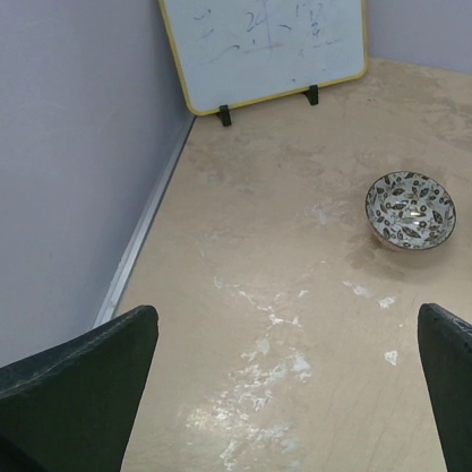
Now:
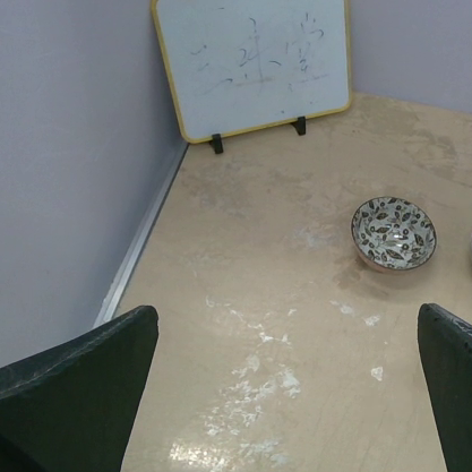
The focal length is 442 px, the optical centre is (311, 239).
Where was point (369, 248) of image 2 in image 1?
[384, 226]
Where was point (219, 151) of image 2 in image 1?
[226, 123]
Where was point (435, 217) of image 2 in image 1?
[455, 193]
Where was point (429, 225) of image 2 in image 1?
[448, 202]
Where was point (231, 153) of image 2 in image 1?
[240, 125]
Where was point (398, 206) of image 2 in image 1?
[416, 181]
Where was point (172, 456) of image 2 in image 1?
[181, 440]
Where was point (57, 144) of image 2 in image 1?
[51, 121]
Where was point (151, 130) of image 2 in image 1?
[155, 103]
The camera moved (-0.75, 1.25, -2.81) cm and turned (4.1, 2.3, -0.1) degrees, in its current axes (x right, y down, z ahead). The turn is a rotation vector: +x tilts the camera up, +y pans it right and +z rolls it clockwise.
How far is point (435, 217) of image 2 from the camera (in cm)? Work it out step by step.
Same point in image 1: (455, 193)
Lens distortion: small
With the camera's turn undone = (455, 193) rotated by (-4.1, -2.3, 0.1) degrees = (435, 225)
Parallax in y = 225 − 217 = 8 px, too small to triangulate
Depth by eye ≈ 68.8 cm
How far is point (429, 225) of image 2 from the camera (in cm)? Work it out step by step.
Same point in image 1: (448, 202)
Lens distortion: small
With the camera's turn undone = (448, 202) rotated by (-4.1, -2.3, 0.1) degrees = (428, 234)
Parallax in y = 234 − 225 = 9 px, too small to triangulate
Depth by eye ≈ 61.3 cm
